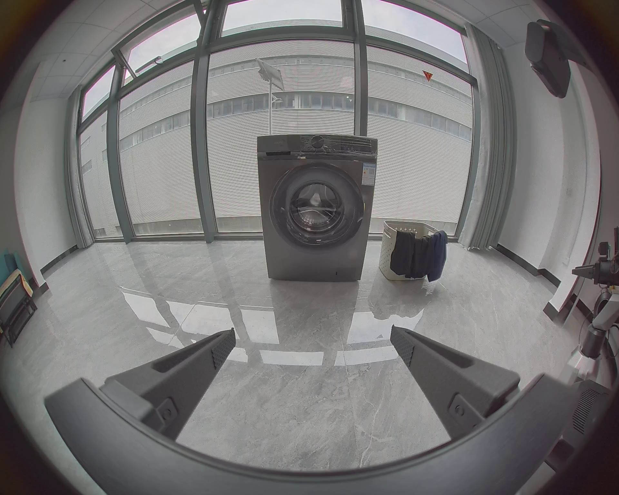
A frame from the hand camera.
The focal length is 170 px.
Query: To slide the blue garment at [439, 239] to the nearest side edge of the photo, which way should it move, left or right?
Result: Right.
Query: Turning the image 90 degrees clockwise, in which half would the blue garment at [439, 239] land, top or bottom?
Result: Bottom.
Query: For the black garment at [403, 253] to come early in a sideways sweep across the picture, which side should the sweep start on, right or left?
Result: Right.
Query: If the image is split into two equal columns numbered 0 and 1 from the right, which holds the black garment at [403, 253], column 1 or column 0?
Result: Column 0.
